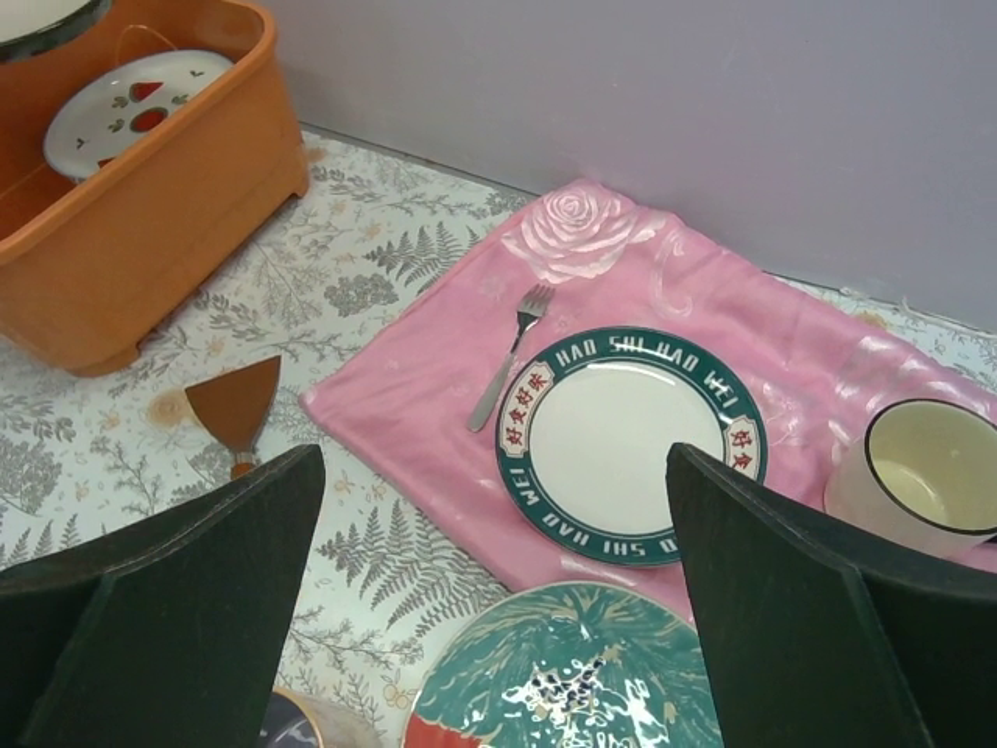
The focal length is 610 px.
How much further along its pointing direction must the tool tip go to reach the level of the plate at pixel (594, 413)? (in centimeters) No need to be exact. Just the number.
21

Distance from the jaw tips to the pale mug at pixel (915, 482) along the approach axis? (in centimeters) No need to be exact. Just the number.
14

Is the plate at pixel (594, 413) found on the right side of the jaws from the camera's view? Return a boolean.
true

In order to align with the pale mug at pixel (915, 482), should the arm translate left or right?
right

